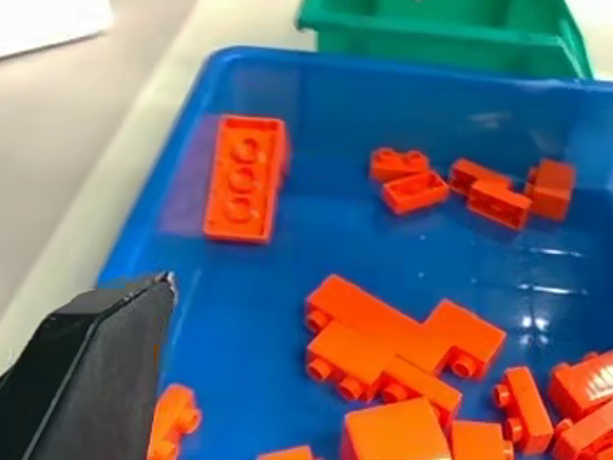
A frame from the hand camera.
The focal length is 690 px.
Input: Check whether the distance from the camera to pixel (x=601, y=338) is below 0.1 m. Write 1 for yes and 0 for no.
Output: 0
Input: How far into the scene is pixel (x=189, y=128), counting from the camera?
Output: about 0.296 m
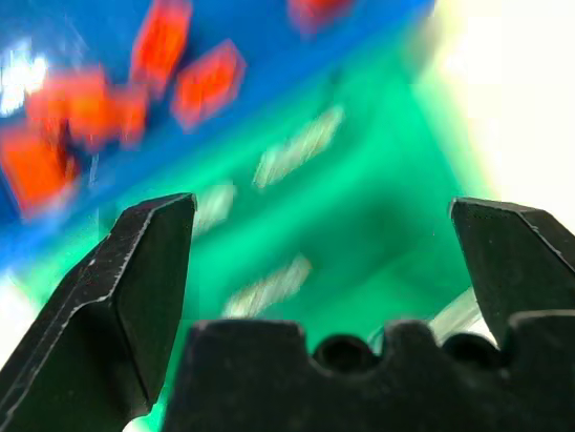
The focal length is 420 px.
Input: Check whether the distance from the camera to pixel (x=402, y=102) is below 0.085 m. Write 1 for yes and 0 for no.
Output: 0
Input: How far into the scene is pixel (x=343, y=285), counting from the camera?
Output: about 0.216 m
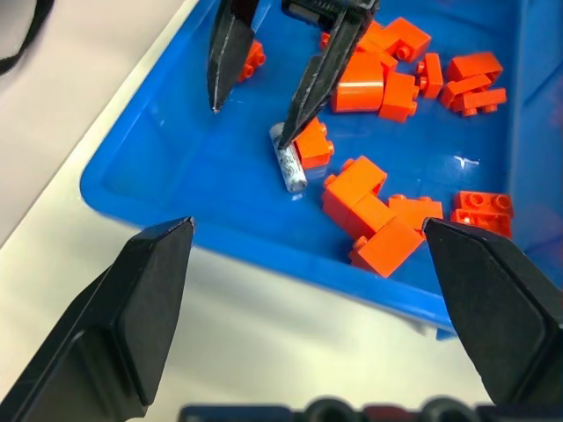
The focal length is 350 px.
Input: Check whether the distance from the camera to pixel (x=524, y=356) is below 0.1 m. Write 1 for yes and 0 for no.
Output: 1
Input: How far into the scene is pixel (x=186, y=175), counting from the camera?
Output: about 0.222 m
